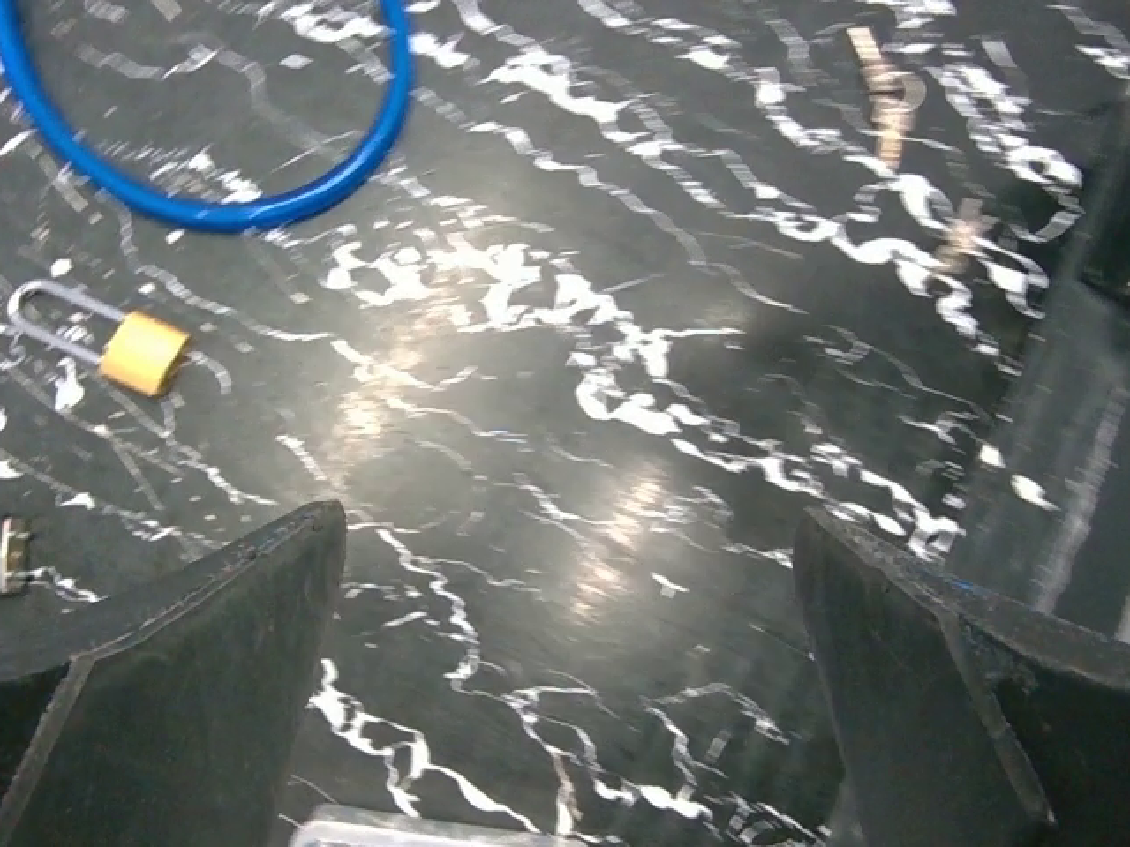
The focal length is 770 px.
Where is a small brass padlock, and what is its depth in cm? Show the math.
Pixel: (136, 362)
Edges: (13, 295), (175, 368)
Apparent size = √((175 - 13)² + (368 - 295)²) = 178 px
Real size ≈ 7.9 cm
Depth = focal length · real size / apparent size = 770 · 7.9 / 178 = 34.2 cm
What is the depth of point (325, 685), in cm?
33.9
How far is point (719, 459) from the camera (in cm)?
39.0
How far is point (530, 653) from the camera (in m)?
0.360
